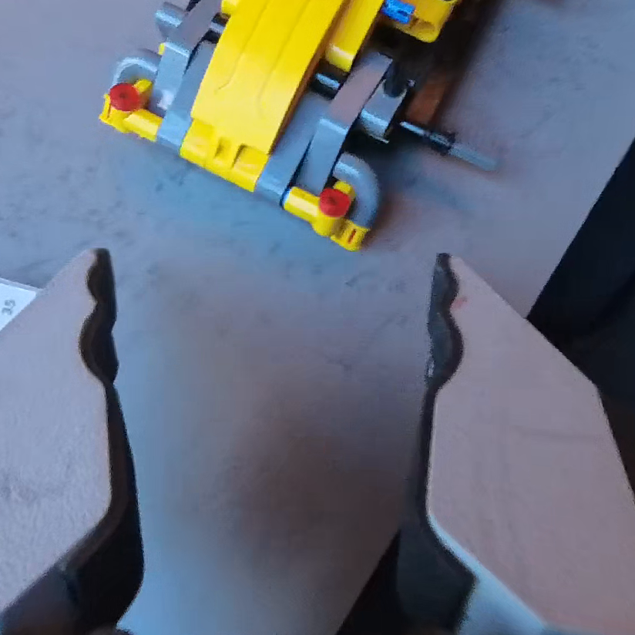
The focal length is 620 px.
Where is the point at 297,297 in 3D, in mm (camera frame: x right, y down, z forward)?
(-7, -6, 177)

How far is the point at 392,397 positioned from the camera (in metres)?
0.170

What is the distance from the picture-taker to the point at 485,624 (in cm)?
6.8

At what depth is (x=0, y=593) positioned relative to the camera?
6.3 cm

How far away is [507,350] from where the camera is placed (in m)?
0.101

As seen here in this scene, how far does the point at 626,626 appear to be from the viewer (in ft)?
0.213

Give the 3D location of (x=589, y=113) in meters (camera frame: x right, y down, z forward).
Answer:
(0.089, -0.069, 0.213)

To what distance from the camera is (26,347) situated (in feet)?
0.316

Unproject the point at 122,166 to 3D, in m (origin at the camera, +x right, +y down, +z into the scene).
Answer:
(-0.061, -0.047, 0.186)

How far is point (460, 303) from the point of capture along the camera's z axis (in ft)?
0.369

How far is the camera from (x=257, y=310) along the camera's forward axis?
0.570ft

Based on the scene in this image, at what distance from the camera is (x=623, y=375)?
0.288 m
